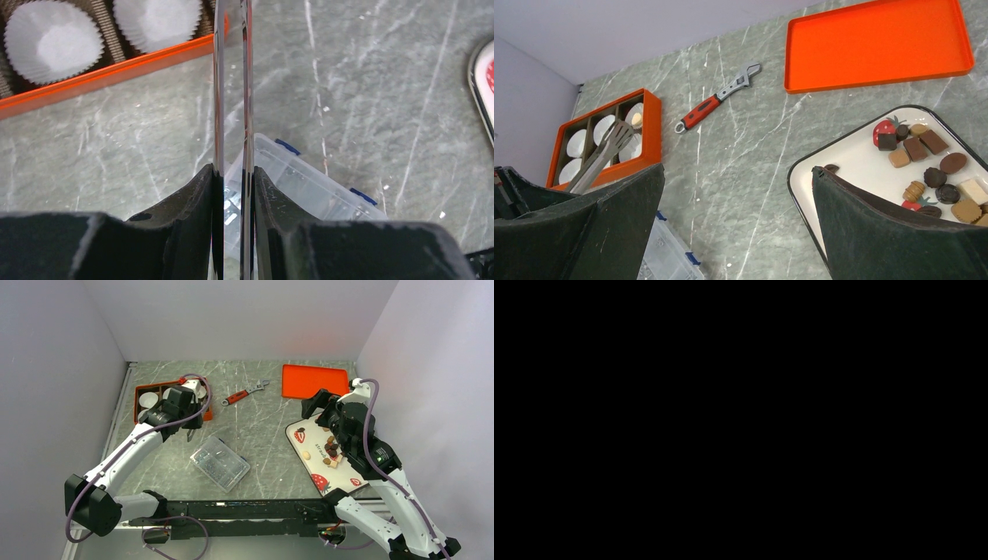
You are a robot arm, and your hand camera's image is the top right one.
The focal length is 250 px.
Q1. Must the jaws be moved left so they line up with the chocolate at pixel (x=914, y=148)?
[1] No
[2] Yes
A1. [1]

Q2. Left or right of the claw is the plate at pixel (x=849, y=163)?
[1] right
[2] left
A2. [1]

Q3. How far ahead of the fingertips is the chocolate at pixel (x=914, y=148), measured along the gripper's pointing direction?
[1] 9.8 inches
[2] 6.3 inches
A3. [2]

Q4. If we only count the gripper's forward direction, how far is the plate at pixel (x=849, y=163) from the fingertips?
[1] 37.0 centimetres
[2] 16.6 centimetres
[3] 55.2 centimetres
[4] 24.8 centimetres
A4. [2]

